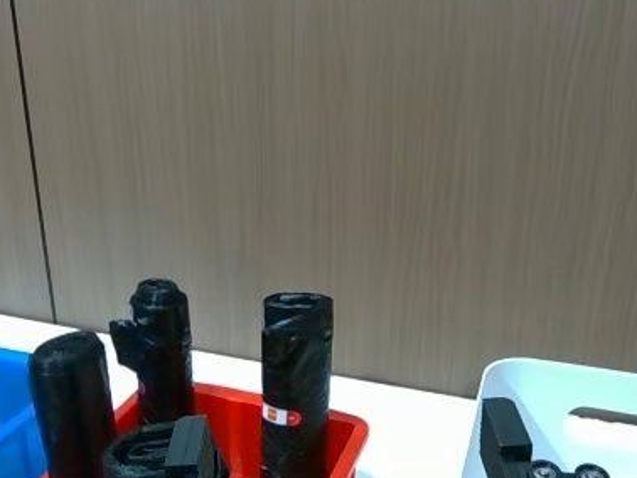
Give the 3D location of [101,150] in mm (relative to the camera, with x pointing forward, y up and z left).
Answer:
(661, 88, 215)

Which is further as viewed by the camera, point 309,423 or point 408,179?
point 408,179

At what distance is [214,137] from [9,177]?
0.250 metres

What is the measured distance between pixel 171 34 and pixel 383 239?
268 mm

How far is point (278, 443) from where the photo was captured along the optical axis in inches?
17.06

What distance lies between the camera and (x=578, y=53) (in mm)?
498

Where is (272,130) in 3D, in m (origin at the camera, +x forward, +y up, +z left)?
(0.598, 0.098, 0.042)

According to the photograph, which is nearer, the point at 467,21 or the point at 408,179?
the point at 467,21

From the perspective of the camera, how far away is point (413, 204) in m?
0.579

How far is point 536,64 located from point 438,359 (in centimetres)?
27.9

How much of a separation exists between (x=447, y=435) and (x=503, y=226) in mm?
185

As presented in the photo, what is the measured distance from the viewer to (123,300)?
28.09 inches

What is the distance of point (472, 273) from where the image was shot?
22.95 inches

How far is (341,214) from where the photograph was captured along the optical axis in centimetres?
60.4

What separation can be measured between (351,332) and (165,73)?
300 millimetres

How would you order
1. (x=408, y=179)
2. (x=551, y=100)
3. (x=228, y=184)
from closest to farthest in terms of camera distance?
(x=551, y=100) < (x=408, y=179) < (x=228, y=184)

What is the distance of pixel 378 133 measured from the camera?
0.568m

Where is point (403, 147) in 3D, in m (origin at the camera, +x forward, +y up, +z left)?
(0.565, 0.079, -0.073)

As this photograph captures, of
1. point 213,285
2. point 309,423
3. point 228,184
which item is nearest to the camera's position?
point 309,423

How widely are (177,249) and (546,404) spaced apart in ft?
1.253

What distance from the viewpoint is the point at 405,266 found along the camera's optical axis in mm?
600

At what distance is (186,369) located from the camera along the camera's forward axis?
18.40 inches

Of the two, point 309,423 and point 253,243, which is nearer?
point 309,423
